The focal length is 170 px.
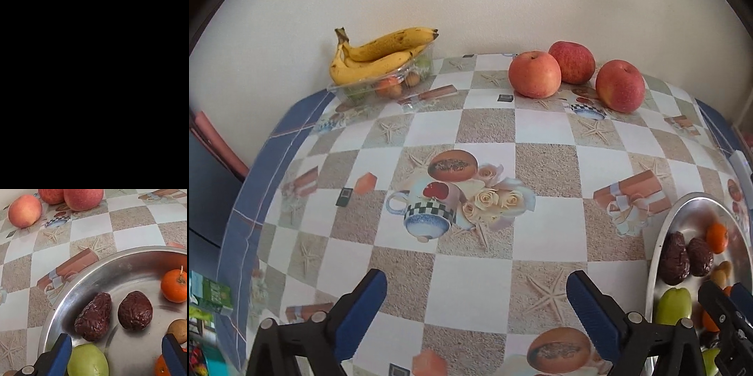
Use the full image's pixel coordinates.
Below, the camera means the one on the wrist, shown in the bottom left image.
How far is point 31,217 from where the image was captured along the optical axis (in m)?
0.313

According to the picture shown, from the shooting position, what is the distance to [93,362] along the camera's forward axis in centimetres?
14.3

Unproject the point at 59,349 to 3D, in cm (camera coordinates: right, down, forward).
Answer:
(-2.1, 3.9, 9.4)

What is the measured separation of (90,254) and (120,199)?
155 millimetres

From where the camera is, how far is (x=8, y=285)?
0.262 metres

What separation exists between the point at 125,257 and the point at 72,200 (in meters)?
0.170

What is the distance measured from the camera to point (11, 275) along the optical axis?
0.882 feet

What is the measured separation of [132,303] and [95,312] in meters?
0.039

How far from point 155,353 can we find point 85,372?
7.6 centimetres

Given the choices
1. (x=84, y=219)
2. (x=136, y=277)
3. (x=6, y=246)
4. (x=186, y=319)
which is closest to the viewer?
(x=186, y=319)

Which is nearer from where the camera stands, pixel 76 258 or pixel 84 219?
pixel 76 258

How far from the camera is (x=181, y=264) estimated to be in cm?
17.9

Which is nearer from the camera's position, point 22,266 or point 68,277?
point 68,277

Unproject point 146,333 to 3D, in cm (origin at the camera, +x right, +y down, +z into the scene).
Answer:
(5.6, 5.5, 17.2)

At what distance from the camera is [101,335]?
16.6 cm

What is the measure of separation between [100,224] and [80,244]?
50mm

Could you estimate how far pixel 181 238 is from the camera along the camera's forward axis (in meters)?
0.215

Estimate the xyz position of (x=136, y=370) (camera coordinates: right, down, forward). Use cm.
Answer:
(4.2, 9.1, 15.5)

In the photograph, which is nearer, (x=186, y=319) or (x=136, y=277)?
(x=186, y=319)

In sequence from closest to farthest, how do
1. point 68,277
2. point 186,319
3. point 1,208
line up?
point 186,319
point 68,277
point 1,208

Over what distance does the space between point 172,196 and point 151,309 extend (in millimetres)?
257

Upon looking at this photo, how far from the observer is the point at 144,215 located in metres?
0.252

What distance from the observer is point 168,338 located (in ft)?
0.308
